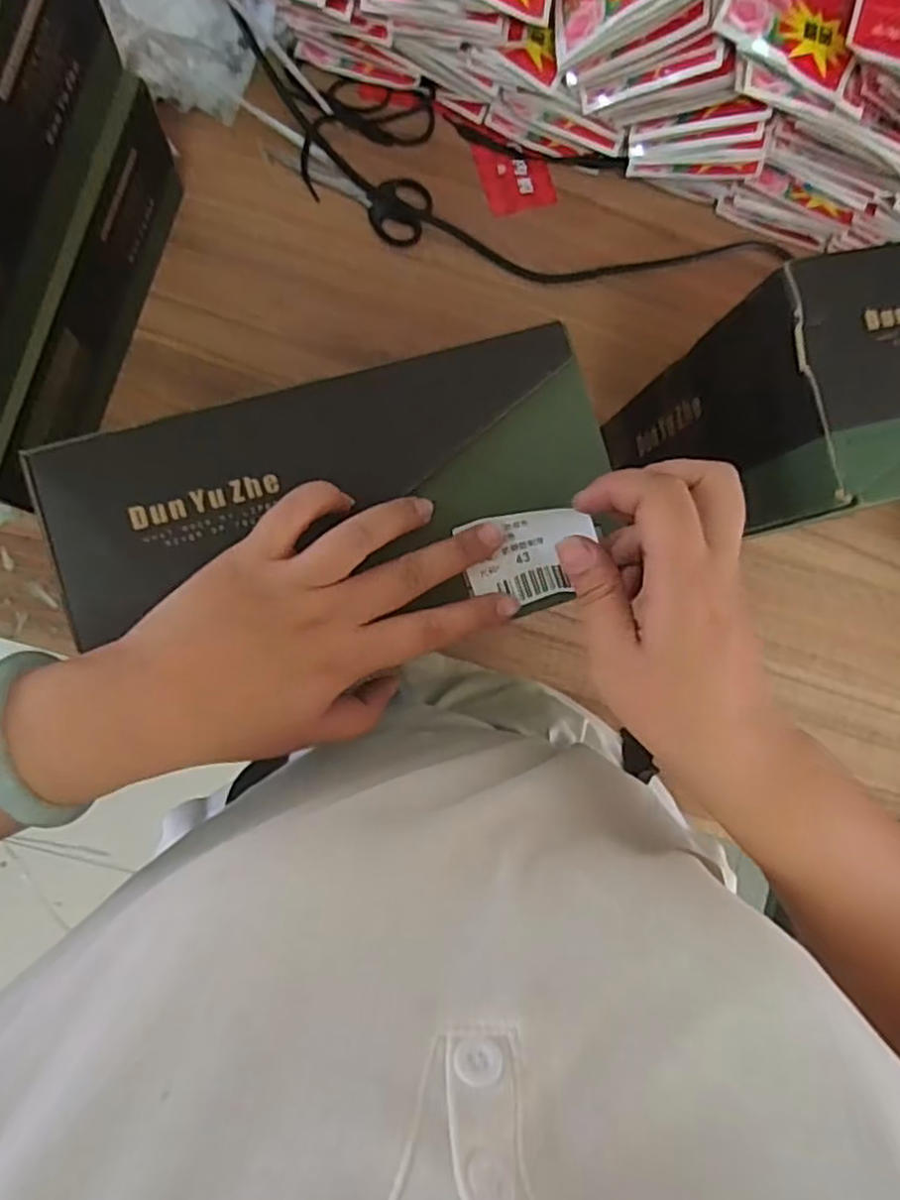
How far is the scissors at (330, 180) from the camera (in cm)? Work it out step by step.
Opposite edges: (271, 151), (406, 249)
Real size across the line of sight ≈ 15.6 cm
Size in the image = √((406 - 271)² + (249 - 151)²) = 167 px
Focal length ≈ 690 px
Distance = focal length × real size / size in the image = 690 × 15.6 / 167 = 64.5 cm
